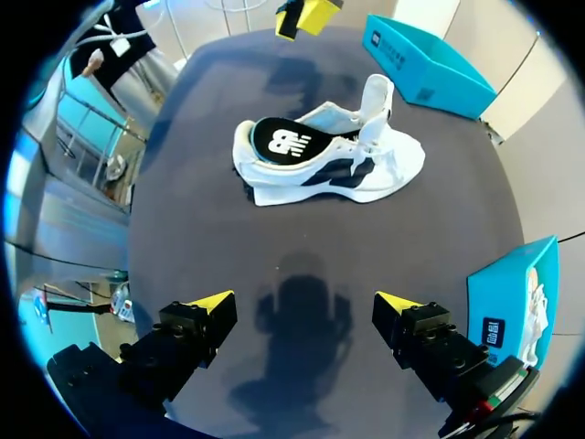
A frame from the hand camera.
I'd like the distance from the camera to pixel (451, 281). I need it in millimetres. 256 millimetres.
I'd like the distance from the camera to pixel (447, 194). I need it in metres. 0.294 metres.
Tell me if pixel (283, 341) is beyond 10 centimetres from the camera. Yes.
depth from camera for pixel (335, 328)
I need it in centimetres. 24.2 centimetres.
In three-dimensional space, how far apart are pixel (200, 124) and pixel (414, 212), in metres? 0.452 metres.
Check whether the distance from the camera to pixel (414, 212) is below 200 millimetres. No.
